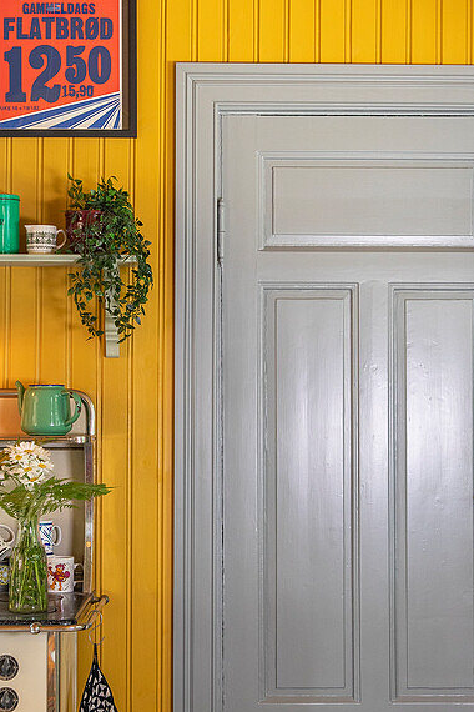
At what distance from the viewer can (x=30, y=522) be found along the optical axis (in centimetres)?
282

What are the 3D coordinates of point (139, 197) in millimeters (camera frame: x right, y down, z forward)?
(-284, -457, 3225)

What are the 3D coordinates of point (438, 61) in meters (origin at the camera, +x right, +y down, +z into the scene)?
(0.59, -0.86, 3.27)

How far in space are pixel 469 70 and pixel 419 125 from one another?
209mm

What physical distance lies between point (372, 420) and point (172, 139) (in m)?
1.00

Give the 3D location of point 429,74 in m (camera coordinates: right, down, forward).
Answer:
(0.56, -0.81, 3.24)

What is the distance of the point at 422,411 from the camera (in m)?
3.28

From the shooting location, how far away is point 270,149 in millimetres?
3257

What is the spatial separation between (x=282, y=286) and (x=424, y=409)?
550 millimetres

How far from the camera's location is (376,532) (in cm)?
325

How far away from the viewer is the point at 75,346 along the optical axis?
3.21m

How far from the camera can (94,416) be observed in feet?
10.4

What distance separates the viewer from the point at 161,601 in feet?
10.5

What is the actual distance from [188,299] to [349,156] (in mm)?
630

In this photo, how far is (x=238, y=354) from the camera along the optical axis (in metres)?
3.24

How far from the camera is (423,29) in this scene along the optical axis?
3.27 metres

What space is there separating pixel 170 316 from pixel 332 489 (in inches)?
27.1

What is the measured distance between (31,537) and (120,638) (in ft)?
1.80
